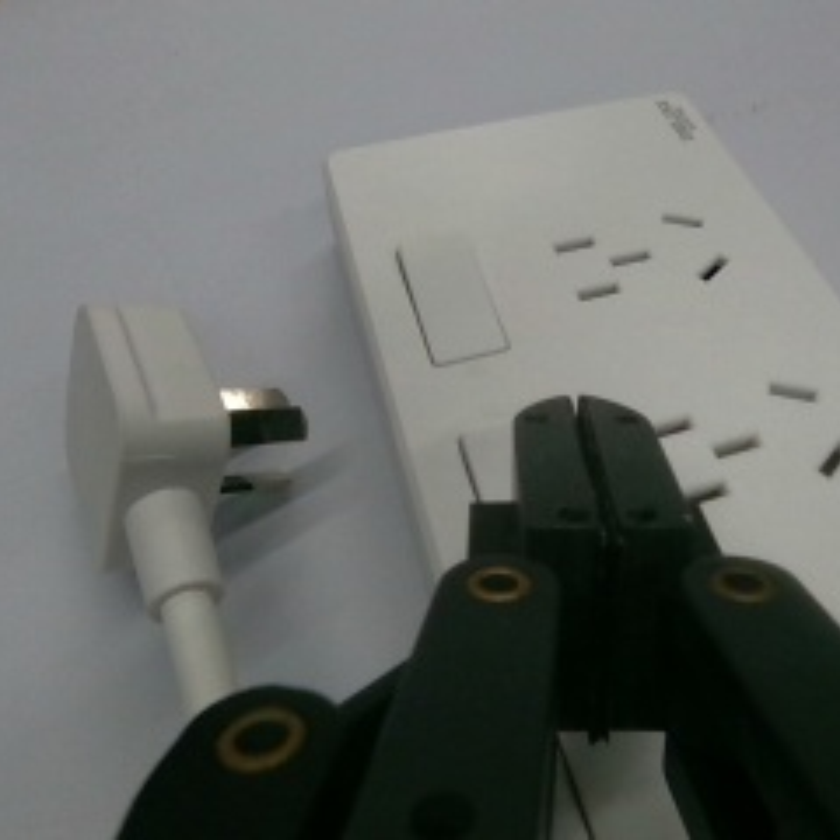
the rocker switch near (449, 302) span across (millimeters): 14
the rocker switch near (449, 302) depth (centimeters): 13.8
